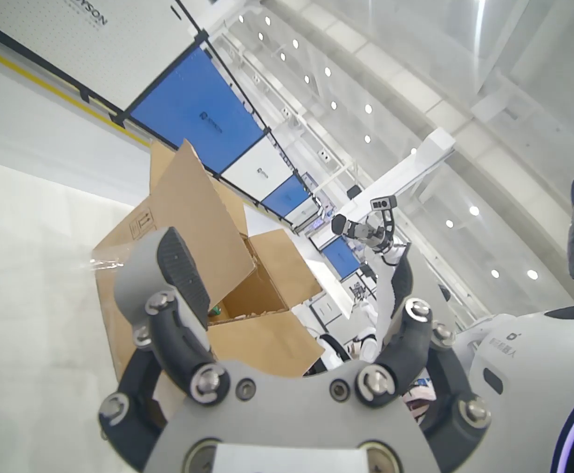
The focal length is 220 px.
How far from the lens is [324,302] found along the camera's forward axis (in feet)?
10.437

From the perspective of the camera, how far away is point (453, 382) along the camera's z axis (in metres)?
0.065

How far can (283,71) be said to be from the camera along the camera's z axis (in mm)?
6962

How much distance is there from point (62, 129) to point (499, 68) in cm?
637.8

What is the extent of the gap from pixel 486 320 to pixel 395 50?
671.7 centimetres

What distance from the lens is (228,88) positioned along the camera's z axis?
92.11 inches

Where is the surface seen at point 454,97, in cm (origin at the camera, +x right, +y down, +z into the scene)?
(377.9, -315.6, 462.9)

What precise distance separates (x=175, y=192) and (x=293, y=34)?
846.9 centimetres

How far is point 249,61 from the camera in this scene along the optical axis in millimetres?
6755

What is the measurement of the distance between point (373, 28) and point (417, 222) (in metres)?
5.282

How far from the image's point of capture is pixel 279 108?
22.376 feet

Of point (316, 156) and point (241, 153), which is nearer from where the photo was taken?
point (241, 153)

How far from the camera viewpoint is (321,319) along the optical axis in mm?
3233

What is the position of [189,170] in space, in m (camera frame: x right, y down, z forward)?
(-0.139, -0.094, 0.316)

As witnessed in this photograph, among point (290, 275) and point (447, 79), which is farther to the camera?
point (447, 79)

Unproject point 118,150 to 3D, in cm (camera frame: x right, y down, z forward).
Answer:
(-142.6, -72.9, 183.6)

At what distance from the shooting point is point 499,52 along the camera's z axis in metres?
3.344

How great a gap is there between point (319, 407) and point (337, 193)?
23.668 ft

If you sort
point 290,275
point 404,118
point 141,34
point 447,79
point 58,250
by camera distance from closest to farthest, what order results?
point 58,250
point 290,275
point 141,34
point 447,79
point 404,118

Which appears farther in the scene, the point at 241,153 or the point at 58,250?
the point at 241,153

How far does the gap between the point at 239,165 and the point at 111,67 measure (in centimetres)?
192.1

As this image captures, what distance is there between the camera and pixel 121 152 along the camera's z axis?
184.6 centimetres

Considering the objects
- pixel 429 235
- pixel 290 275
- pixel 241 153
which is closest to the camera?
pixel 290 275
